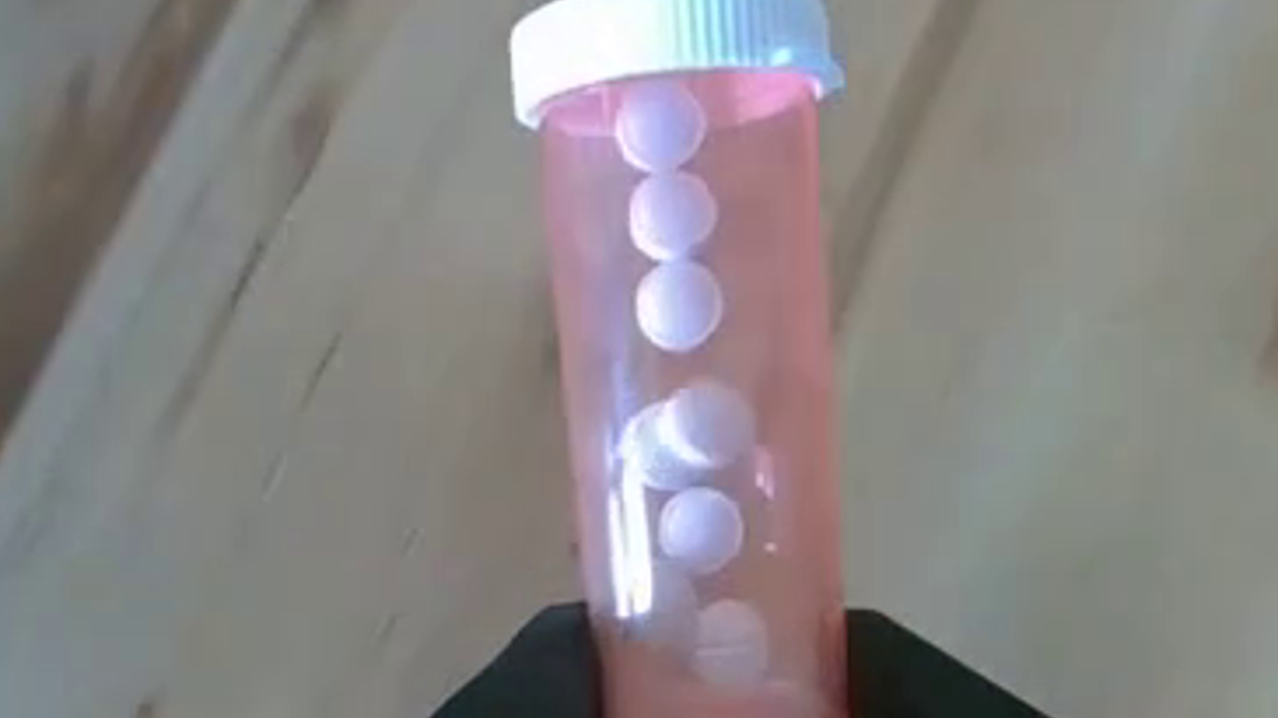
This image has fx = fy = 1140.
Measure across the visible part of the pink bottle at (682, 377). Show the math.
Physical size: about 2.3 cm
Edge pixels: (564, 387), (829, 365)
Apparent size = sqrt((829 - 564)^2 + (387 - 365)^2) = 266 px
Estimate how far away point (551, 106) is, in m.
0.10
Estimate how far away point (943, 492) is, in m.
0.17
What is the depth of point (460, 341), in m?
0.16
